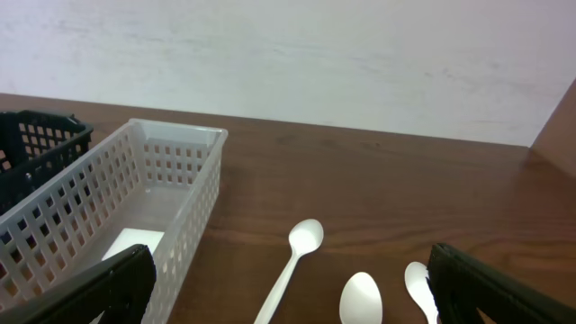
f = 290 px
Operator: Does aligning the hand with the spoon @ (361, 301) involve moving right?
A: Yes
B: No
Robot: A
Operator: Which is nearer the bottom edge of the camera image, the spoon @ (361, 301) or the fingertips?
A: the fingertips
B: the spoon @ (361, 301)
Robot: B
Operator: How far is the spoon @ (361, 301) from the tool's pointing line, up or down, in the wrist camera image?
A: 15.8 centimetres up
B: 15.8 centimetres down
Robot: B
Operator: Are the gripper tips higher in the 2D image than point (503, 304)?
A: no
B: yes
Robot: B
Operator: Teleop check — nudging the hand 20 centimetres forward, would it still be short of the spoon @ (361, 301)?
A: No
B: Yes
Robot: A
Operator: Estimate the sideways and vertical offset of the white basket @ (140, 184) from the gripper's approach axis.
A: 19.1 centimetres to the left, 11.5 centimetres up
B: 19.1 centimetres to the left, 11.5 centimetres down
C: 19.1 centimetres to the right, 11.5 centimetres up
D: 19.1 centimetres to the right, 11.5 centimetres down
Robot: B
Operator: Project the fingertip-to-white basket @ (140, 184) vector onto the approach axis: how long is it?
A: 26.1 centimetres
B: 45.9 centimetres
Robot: A
